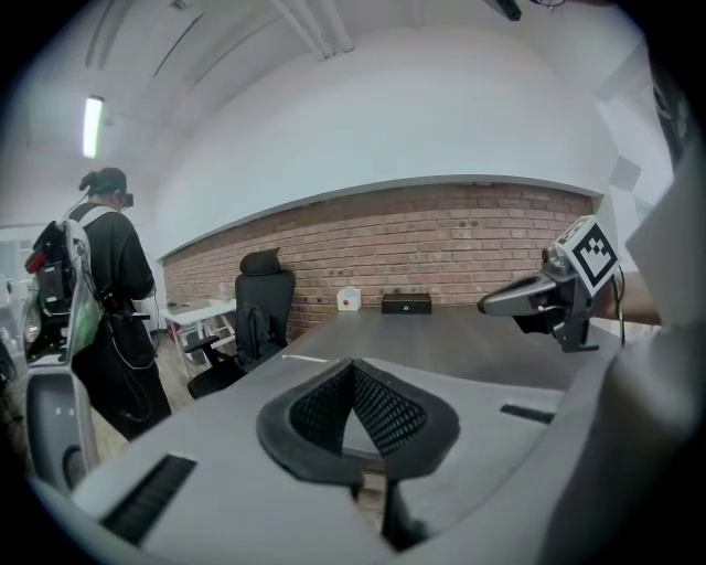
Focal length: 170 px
Question: How far back from the lens is the point at 495,270?
Answer: 77 centimetres.

Question: What's the distance to the point at 338,247 from the camera position?
Answer: 103 centimetres.

Question: Give the depth of the point at 243,332 relative to the camera.
Answer: 88 centimetres.

Question: Estimate how far the point at 483,291 lies from the point at 448,200 in the physical scene.
Answer: 56 centimetres.

Question: How far back from the lens is the point at 267,324?
Answer: 87 centimetres.

Question: How far off is the point at 243,332 from the point at 338,247?
Answer: 79 centimetres.

Question: At what distance from the camera does the point at 250,360 appear?
Answer: 85 centimetres.

Question: How far into the scene is the point at 448,200, counting from the camera?
Answer: 82 centimetres.

